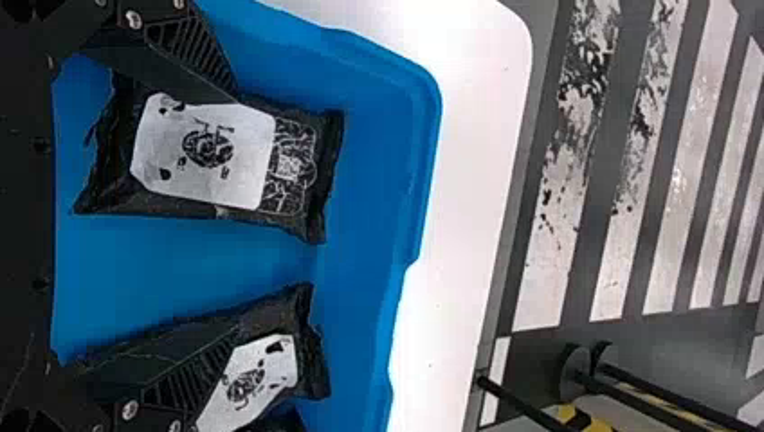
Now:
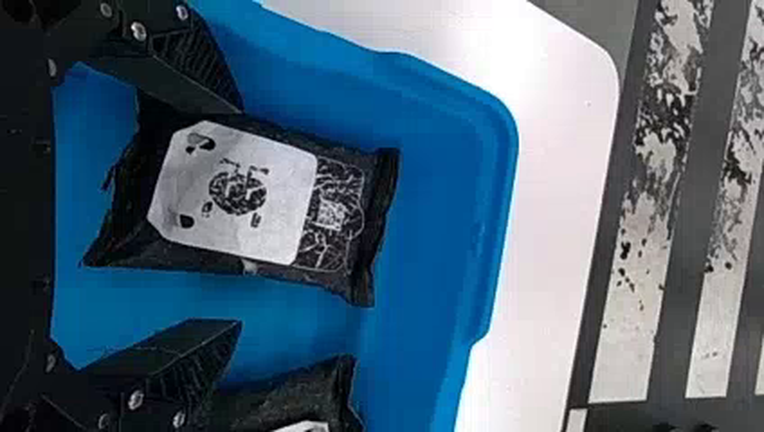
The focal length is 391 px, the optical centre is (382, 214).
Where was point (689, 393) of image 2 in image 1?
[593, 317]
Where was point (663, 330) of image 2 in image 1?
[575, 266]
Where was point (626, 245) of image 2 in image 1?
[547, 192]
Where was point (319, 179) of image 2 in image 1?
[277, 136]
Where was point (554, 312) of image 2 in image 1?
[474, 247]
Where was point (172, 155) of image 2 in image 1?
[147, 116]
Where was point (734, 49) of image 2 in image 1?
[646, 10]
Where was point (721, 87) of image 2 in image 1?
[636, 44]
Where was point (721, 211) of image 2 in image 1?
[627, 160]
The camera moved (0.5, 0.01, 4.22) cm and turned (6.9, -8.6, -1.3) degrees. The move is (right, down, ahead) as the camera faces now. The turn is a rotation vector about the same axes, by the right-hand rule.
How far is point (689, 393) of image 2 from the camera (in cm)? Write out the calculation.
Match in image 1: (593, 317)
Lens distortion: small
With the camera's turn undone = (593, 317) rotated by (-6.9, 8.6, 1.3) degrees = (685, 389)
Disparity in x = 685 - 689 = -4 px, too small to triangulate
Depth by eye ~ 188.9 cm
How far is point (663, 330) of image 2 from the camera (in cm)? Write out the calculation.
Match in image 1: (575, 266)
Lens distortion: small
With the camera's turn undone = (575, 266) rotated by (-6.9, 8.6, 1.3) degrees = (659, 328)
Disparity in x = 659 - 663 = -4 px, too small to triangulate
Depth by eye ~ 176.5 cm
